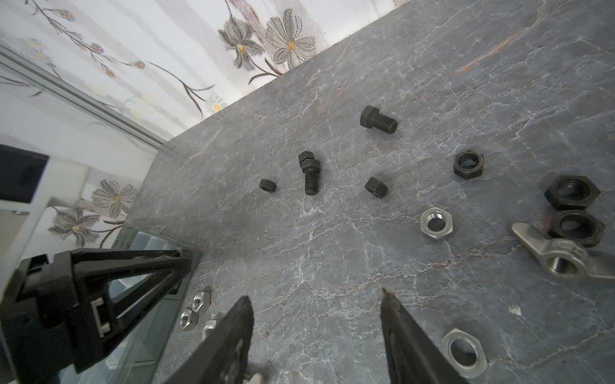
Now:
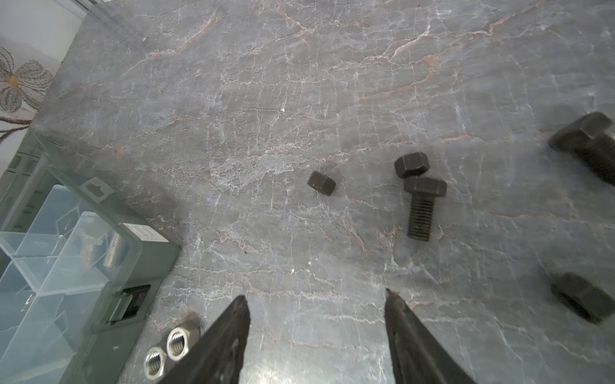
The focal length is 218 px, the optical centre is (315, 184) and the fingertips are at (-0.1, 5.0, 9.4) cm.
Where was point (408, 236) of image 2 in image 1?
[308, 195]
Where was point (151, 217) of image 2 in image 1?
[187, 243]
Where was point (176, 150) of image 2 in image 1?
[201, 201]
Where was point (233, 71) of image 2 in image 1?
[230, 150]
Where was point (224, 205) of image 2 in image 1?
[224, 220]
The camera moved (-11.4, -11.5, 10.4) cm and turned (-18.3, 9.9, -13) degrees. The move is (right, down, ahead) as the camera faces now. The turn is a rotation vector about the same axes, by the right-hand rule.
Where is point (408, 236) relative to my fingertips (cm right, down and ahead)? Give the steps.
Match in image 1: (308, 195)
Lens distortion: small
With the camera's turn undone = (308, 195) rotated by (18.3, -9.9, 13) degrees = (275, 117)
Disparity in x = 275 - 408 = -133 px
Pixels from centre = 275 - 315 = -40 px
Depth = (focal length · move right - pixels from centre · move ahead) / disparity = (218 · (-11.4) - (-40) · 10.4) / (-133) = (-2485.2 - (-416)) / (-133) = -2069.2 / (-133) = 15.6 cm
Right of the camera ≈ 6.7 cm
Down from the camera ≈ 3.5 cm
Offset = (right, down, depth) - fingertips = (6.7, 3.5, 15.6) - (-0.1, 5.0, 9.4) = (6.8, -1.5, 6.2) cm
Between the fingers? no
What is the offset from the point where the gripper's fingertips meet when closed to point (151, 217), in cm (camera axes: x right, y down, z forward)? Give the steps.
Match in image 1: (187, 243)
Lens distortion: small
With the camera's turn undone = (187, 243) rotated by (18.3, -9.9, 13) degrees = (129, 137)
Disparity in y = 137 - 217 = -80 px
Pixels from centre = 137 - 184 = -47 px
Depth = (focal length · move down - pixels from centre · move ahead) / disparity = (218 · (-11.5) - (-47) · 10.4) / (-80) = (-2507 - (-488.8)) / (-80) = -2018.2 / (-80) = 25.2 cm
Right of the camera ≈ -19.1 cm
Down from the camera ≈ 3.7 cm
Offset = (right, down, depth) - fingertips = (-19.1, 3.7, 25.2) - (-0.1, 5.0, 9.4) = (-19.0, -1.3, 15.8) cm
Between the fingers? no
